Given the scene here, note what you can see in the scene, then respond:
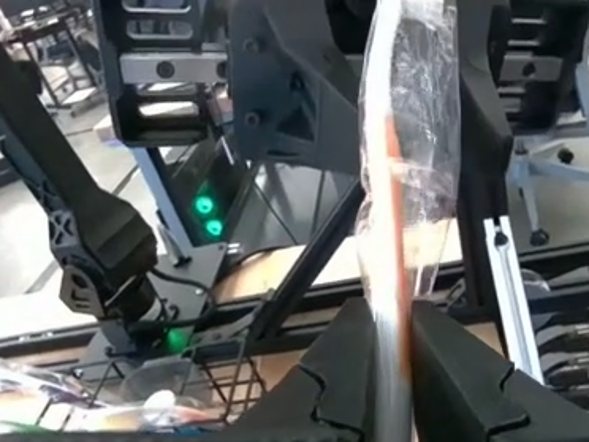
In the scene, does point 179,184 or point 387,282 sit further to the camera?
point 179,184

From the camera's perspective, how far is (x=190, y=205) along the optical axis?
5.745 feet

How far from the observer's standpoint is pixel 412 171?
0.354 ft

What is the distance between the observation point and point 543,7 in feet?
0.646

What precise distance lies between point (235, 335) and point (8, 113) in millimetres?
268

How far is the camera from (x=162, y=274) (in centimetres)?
58.2

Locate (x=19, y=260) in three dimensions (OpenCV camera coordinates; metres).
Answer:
(-1.484, 0.219, 2.907)

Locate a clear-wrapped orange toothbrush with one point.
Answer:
[402, 143]

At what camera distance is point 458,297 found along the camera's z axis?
451mm

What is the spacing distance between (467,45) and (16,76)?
1.295 feet

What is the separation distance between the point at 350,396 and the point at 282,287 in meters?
0.398

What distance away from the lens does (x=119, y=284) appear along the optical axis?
1.608 feet

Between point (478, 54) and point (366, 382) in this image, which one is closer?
point (366, 382)

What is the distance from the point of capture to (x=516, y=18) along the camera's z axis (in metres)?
0.200

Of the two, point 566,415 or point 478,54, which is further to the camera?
point 478,54

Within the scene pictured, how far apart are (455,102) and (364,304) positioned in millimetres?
50

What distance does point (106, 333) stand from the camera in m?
0.529

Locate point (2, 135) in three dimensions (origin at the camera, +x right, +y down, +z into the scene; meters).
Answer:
(-0.237, -0.069, 0.442)
